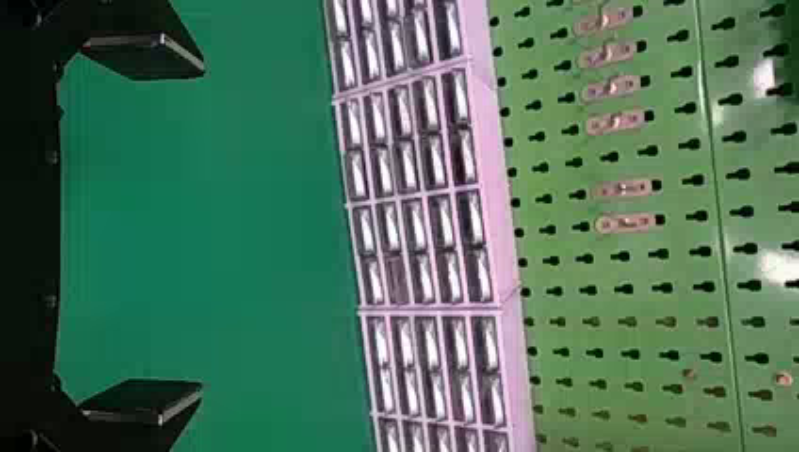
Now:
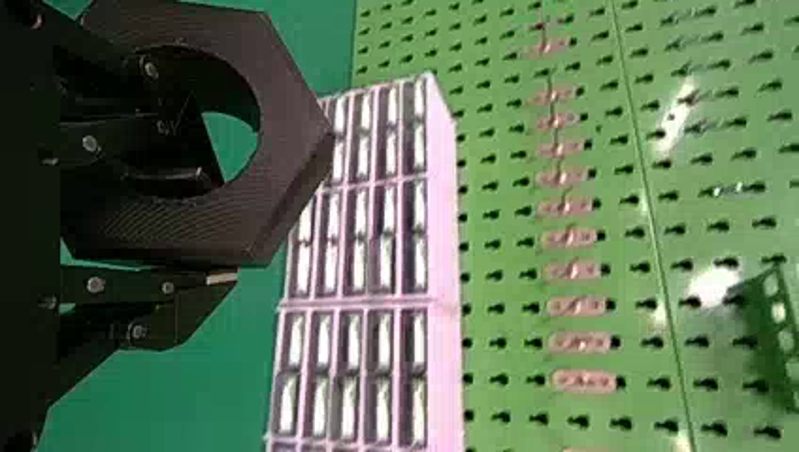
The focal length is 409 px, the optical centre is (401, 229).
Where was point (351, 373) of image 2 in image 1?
[405, 138]
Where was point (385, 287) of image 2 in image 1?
[424, 57]
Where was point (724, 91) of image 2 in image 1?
out of view
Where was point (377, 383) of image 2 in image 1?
[429, 139]
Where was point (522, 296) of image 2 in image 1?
[554, 56]
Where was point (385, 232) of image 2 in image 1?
[416, 6]
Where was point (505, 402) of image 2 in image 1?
[543, 154]
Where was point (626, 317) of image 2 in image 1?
[656, 53]
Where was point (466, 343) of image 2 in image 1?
[504, 114]
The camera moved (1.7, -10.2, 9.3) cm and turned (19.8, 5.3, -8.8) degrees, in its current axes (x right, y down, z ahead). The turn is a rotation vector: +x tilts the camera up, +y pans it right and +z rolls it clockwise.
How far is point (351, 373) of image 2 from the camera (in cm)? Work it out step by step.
In image 1: (405, 138)
Lens distortion: small
Corrected for the turn = (405, 138) rotated by (-19.8, -5.3, 8.8) degrees = (370, 279)
Disparity in y = 279 - 373 = -94 px
Pixels from centre = 279 - 229 = 50 px
Depth = (focal length * move down - pixels from centre * move ahead) / disparity = (409 * (-10.2) - 50 * 9.3) / (-94) = (-4171.8 - 465) / (-94) = -4636.8 / (-94) = 49.3 cm
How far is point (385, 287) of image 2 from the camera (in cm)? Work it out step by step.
In image 1: (424, 57)
Lens distortion: small
Corrected for the turn = (424, 57) rotated by (-19.8, -5.3, 8.8) degrees = (399, 210)
Disparity in y = 210 - 287 = -77 px
Pixels from centre = 210 - 229 = -19 px
Depth = (focal length * move down - pixels from centre * move ahead) / disparity = (409 * (-10.2) - (-19) * 9.3) / (-77) = (-4171.8 - (-176.7)) / (-77) = -3995.1 / (-77) = 51.9 cm
